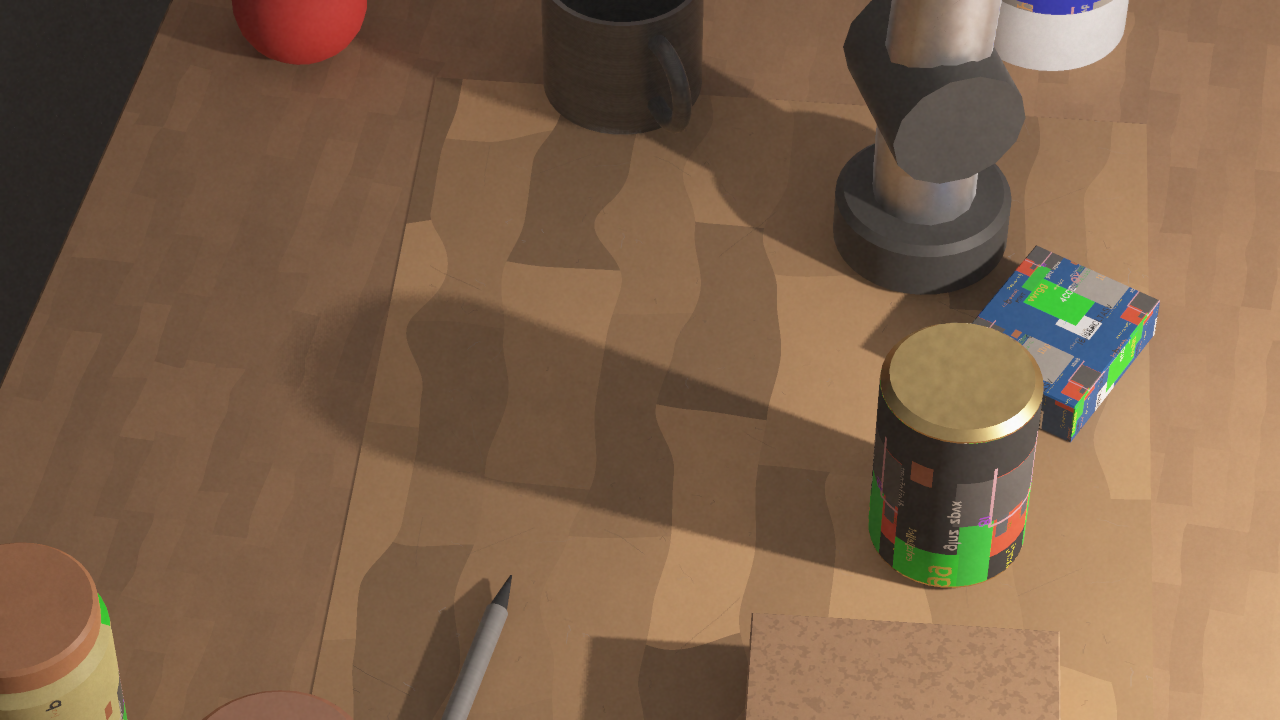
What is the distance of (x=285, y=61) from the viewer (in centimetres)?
182.9

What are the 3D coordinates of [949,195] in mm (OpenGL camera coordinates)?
(155, 82, -1703)

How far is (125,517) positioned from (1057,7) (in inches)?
22.36

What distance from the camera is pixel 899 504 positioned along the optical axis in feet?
5.141

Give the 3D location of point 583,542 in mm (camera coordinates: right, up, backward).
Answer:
(-27, -87, -1617)

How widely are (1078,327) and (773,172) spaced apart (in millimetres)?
202

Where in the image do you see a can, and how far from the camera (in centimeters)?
[954, 454], 152.6 centimeters

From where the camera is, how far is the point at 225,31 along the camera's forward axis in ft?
6.126

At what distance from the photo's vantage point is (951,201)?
1707 millimetres

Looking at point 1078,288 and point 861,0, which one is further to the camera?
point 861,0

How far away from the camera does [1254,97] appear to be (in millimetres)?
1833

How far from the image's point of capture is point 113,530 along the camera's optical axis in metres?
1.622

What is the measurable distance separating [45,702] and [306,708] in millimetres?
126

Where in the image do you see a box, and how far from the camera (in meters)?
(1072,332), 1.677 meters

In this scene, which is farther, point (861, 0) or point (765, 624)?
point (861, 0)

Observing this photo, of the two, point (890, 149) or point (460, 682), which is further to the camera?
point (890, 149)

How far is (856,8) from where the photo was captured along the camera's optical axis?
1.882 meters

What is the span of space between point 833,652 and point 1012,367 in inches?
6.02

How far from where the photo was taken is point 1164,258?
68.87 inches
